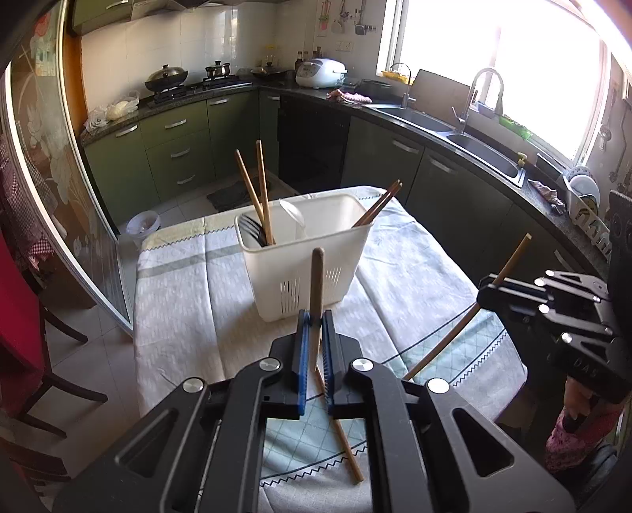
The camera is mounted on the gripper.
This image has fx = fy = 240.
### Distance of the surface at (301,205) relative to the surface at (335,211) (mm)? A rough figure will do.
48

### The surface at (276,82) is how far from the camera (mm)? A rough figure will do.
1439

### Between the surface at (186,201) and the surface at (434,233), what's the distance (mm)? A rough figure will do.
1727

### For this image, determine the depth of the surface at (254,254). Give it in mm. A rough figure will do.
224

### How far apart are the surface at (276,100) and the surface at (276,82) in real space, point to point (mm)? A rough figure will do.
267

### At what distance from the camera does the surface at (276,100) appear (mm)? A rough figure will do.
1357

